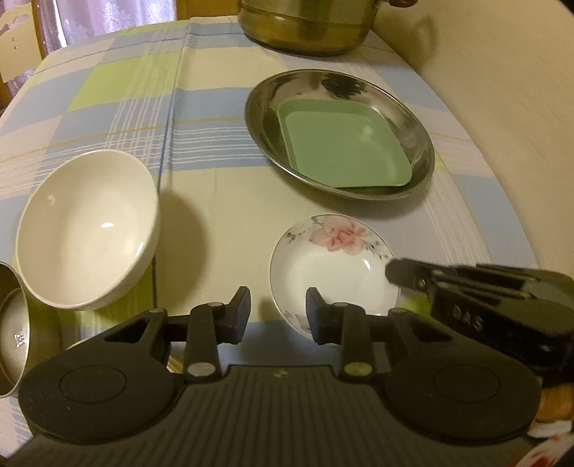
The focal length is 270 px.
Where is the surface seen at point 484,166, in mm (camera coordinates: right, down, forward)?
(325, -98, 325)

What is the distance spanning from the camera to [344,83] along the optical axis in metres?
0.307

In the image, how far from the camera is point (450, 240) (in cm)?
24.6

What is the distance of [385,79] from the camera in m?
0.395

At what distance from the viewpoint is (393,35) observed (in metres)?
0.488

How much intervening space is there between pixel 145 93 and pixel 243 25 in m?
0.228

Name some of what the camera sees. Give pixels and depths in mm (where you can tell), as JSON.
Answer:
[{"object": "square green plate", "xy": [341, 147], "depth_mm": 283}, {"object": "small white saucer", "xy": [334, 268], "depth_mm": 192}, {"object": "deep white bowl", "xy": [86, 230], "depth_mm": 176}, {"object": "wide shiny metal dish", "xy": [423, 144], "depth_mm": 265}, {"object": "small steel cup", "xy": [14, 334]}]

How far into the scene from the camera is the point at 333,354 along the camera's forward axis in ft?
0.597

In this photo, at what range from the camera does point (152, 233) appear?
152mm

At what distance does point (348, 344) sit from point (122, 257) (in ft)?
0.568

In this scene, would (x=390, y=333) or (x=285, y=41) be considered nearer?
(x=390, y=333)

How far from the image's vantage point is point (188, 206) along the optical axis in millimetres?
229

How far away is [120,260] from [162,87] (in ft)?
0.871

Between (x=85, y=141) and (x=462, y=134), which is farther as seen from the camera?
(x=462, y=134)

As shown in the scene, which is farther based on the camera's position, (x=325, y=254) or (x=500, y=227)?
(x=500, y=227)

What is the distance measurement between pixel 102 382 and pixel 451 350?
9.4 cm

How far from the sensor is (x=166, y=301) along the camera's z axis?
187 millimetres

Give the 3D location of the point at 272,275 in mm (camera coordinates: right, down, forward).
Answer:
(-5, 31, 172)
